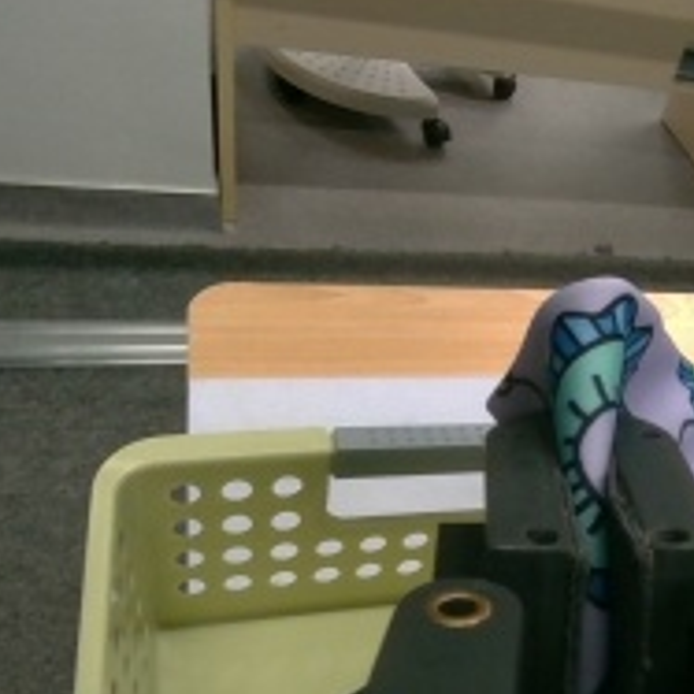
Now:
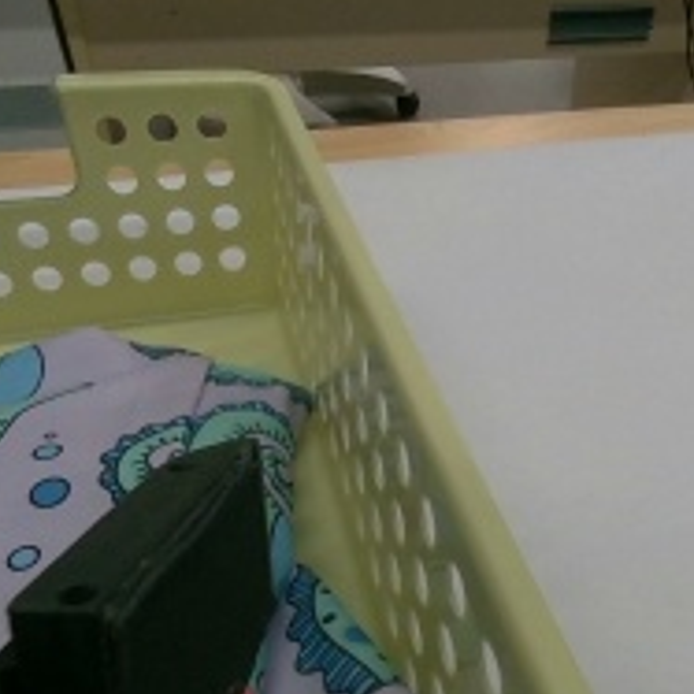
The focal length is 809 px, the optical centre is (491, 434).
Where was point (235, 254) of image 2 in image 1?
hidden
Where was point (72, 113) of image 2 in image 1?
hidden
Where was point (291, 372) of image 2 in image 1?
hidden
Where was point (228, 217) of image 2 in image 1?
hidden
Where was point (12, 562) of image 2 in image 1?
out of view
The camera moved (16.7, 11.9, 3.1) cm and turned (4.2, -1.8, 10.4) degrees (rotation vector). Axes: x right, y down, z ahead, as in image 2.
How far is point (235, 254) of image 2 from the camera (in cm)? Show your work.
In image 1: hidden, so can't triangulate
Estimated depth ≈ 28.6 cm
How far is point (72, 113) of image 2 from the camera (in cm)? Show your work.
In image 1: hidden, so can't triangulate
Estimated depth ≈ 24.2 cm
